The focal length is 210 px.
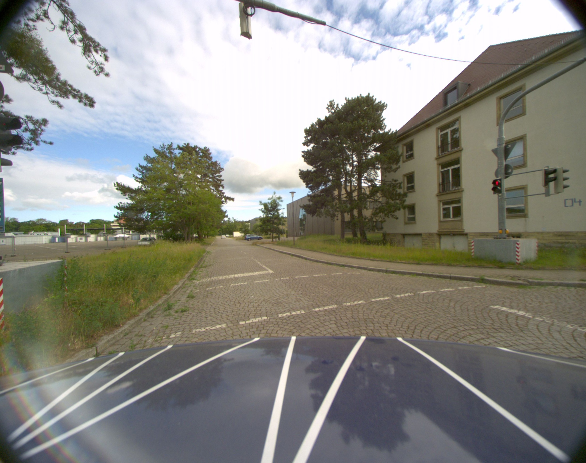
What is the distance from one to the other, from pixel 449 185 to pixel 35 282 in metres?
26.7

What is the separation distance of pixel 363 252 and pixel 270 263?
5369 millimetres

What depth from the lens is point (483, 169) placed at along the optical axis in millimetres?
16300

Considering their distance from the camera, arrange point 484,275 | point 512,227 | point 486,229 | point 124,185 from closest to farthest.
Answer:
point 484,275 < point 512,227 < point 486,229 < point 124,185

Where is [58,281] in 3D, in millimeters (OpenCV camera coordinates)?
(-4210, 849, 3673)

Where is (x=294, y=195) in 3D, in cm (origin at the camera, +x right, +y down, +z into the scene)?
(-2, -379, 2037)

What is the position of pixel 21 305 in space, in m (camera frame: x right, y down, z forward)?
(-4.12, 1.08, 3.11)

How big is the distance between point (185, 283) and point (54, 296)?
3.77 metres

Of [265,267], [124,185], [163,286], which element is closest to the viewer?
[163,286]

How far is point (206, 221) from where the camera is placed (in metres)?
31.8

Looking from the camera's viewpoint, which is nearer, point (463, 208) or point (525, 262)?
point (525, 262)

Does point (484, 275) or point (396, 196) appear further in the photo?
point (396, 196)

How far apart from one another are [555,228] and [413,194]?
420 inches

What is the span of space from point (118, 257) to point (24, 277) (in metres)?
11.0

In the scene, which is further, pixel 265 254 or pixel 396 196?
pixel 396 196

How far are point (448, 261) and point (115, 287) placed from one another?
11708mm

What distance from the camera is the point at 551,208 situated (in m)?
13.0

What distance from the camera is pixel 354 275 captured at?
8172mm

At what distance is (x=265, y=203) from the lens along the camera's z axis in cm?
3245

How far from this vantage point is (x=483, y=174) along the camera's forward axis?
16290mm

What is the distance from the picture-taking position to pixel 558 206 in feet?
41.9

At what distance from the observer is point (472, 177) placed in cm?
1704

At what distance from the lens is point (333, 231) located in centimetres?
3811
